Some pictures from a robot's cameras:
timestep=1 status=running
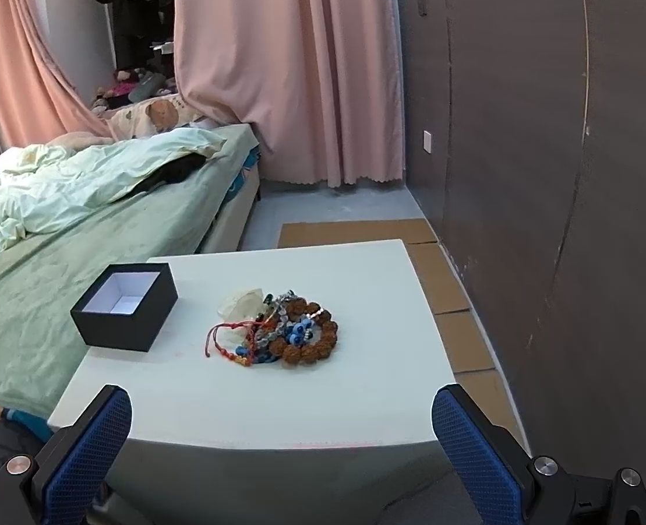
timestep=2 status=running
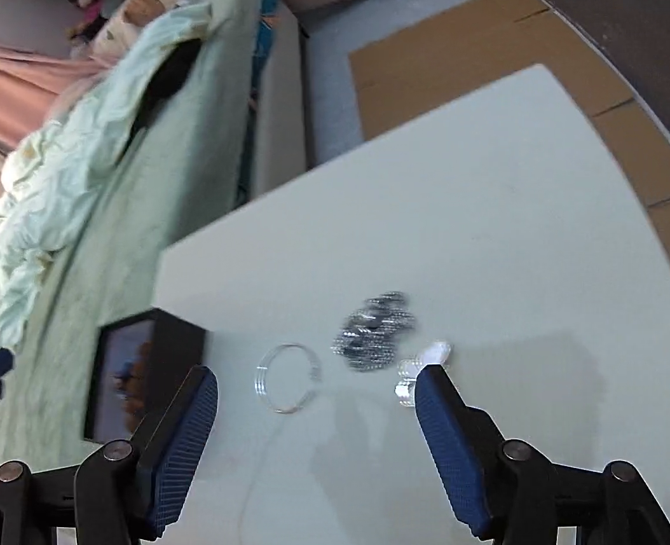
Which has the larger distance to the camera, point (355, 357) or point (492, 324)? point (355, 357)
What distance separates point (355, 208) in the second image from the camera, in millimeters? 294
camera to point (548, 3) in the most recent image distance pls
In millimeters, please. 818
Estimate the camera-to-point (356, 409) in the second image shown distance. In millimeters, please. 226
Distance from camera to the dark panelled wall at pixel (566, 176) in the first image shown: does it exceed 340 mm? yes
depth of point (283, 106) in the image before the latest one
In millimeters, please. 1693
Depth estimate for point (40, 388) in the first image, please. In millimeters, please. 324
